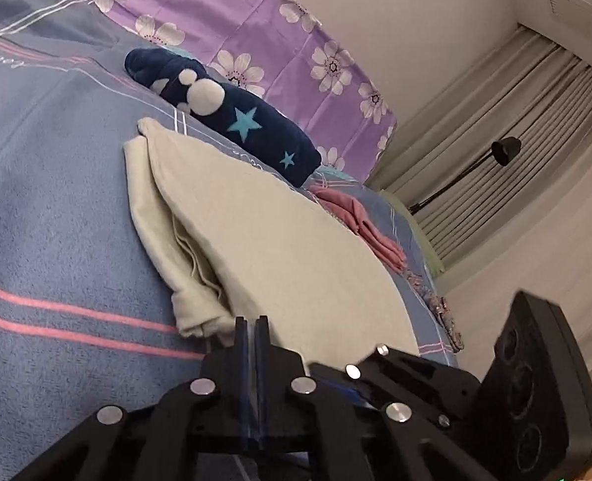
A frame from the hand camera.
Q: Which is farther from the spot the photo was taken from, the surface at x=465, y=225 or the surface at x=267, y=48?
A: surface at x=465, y=225
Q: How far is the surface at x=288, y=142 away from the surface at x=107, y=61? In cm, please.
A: 33.3
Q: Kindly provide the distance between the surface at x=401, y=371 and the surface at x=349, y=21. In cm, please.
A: 155.7
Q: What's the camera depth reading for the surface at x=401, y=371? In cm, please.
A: 16.0
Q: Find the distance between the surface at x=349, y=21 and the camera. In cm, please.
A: 120.0
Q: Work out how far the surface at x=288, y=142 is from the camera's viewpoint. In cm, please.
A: 49.6
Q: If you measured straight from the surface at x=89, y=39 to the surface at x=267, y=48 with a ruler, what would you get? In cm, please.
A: 77.1
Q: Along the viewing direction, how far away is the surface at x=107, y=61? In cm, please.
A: 35.2
